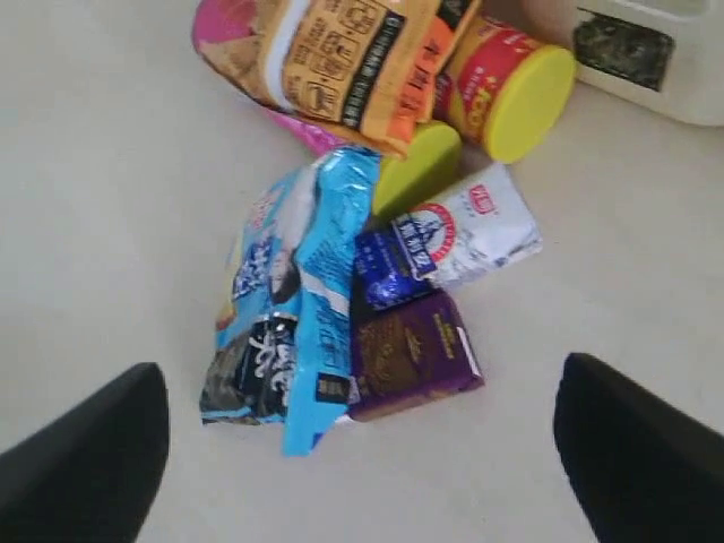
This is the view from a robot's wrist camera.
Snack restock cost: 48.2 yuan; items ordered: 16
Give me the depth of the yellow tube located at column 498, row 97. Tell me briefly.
It's roughly 11.8 inches from the lens.
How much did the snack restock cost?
The snack restock cost 48.2 yuan.
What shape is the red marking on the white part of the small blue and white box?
a ring
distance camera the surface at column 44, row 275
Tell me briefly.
18.3 inches from the camera.
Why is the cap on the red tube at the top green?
The cap on the red tube is not green; it is yellow.
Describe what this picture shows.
A group of colourful packaged items, including shiny bags, small boxes and yellow-capped tubes, lies on a pale surface between two dark gripper fingers.
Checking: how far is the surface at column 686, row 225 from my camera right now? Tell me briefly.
The camera is 12.1 inches from the surface at column 686, row 225.
